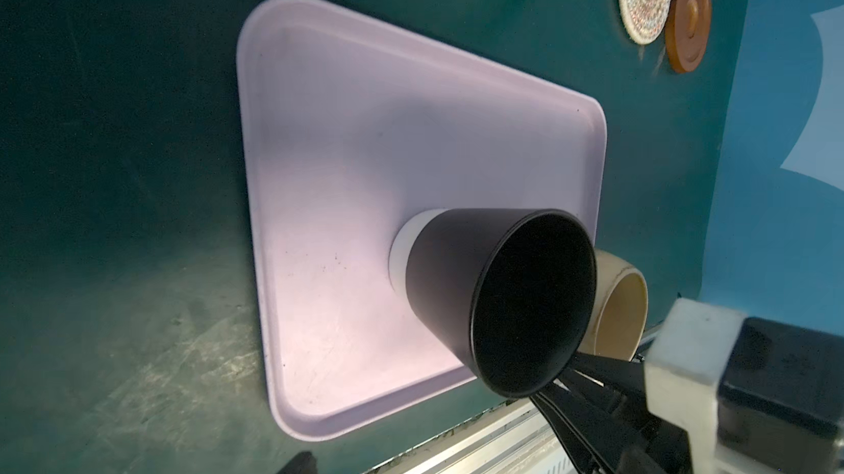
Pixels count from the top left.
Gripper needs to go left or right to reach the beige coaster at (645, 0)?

right

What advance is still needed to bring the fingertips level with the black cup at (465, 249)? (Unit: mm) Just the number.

91

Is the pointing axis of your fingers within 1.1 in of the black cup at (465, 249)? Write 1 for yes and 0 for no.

1

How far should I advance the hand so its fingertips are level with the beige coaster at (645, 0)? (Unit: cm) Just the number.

35.7

